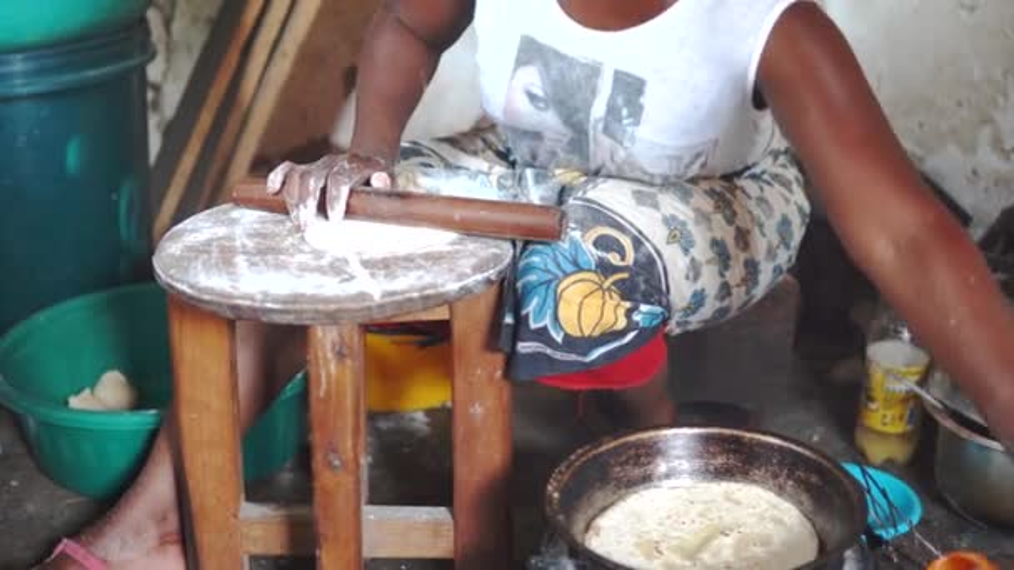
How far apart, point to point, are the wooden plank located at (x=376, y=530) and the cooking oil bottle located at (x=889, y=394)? 0.7 meters
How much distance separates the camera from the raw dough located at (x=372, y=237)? 1.9 meters
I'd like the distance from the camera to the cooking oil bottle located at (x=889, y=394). 2.4 meters
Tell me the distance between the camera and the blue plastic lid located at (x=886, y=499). 2.1 meters
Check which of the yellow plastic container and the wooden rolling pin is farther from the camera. The yellow plastic container
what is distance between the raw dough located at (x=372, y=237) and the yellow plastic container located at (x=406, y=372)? 0.7 meters
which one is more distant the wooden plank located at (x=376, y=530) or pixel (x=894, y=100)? Pixel (x=894, y=100)
